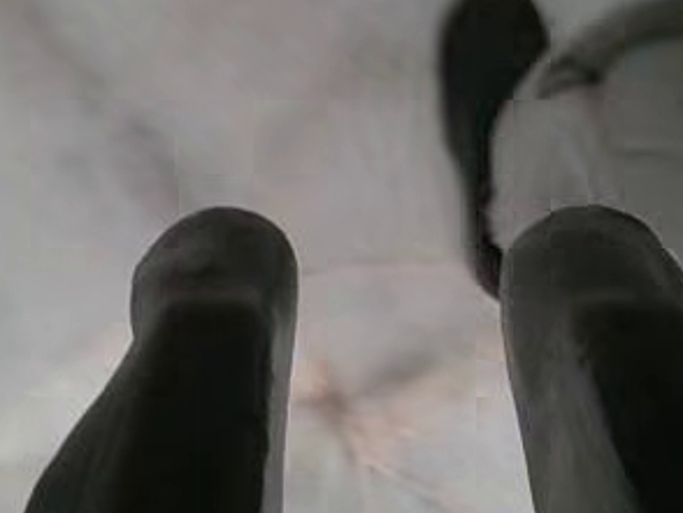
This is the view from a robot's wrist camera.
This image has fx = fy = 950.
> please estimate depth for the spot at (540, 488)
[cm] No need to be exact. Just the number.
9
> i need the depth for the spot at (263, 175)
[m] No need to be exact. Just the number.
0.57
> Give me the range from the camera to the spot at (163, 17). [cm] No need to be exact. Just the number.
55
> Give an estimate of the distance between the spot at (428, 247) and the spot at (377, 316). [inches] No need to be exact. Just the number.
2
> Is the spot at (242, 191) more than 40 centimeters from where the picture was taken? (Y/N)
Y
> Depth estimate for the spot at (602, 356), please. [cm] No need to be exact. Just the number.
7
